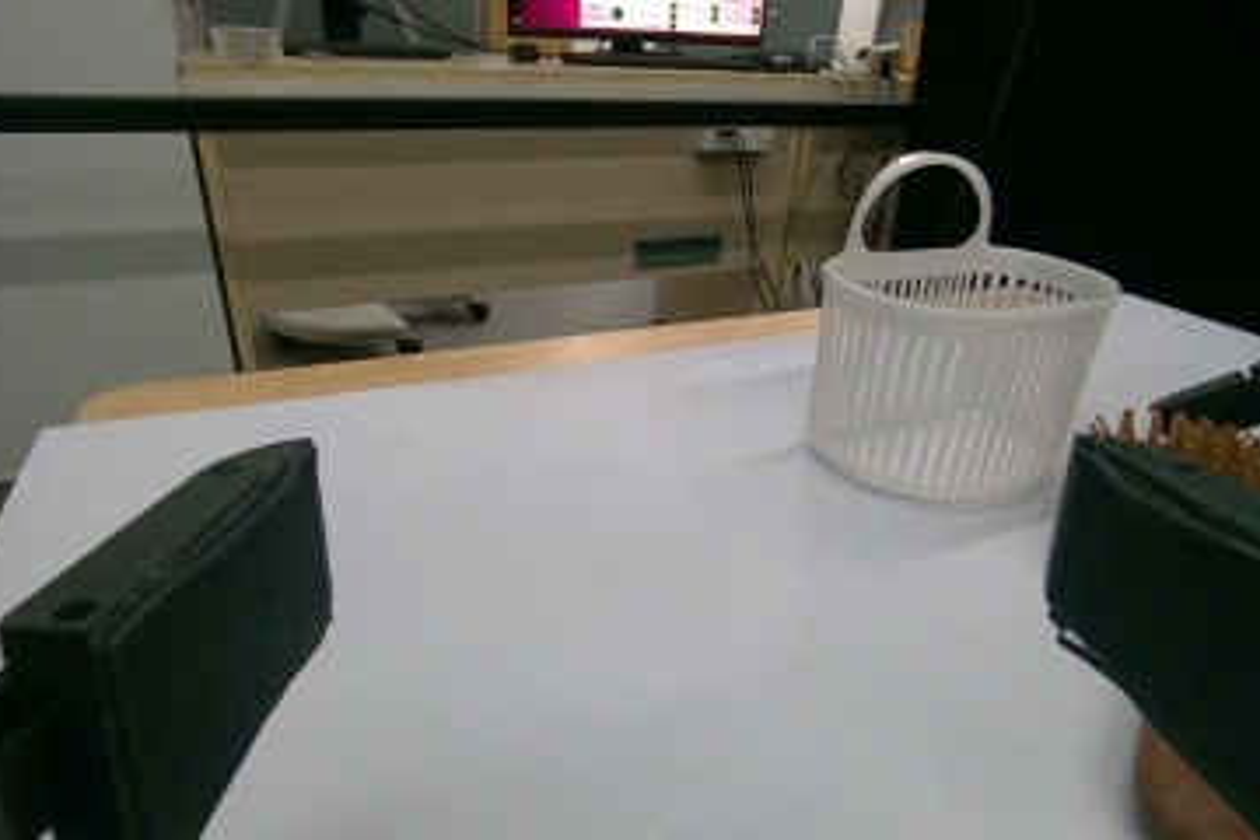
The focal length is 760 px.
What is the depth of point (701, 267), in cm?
169.6
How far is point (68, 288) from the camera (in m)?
1.187
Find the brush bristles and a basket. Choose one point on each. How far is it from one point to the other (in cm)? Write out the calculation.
Brush bristles: pixel (1223, 449), depth ≈ 34.1 cm
Basket: pixel (960, 369), depth ≈ 31.1 cm
Difference across the image ≈ 13.8 cm
Depth difference = 34.1 - 31.1 = 3.0 cm
Total distance = √(difference across the image² + depth difference²) = √(13.8² + 3.0²) = 14.1 cm
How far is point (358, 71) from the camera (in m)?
1.232
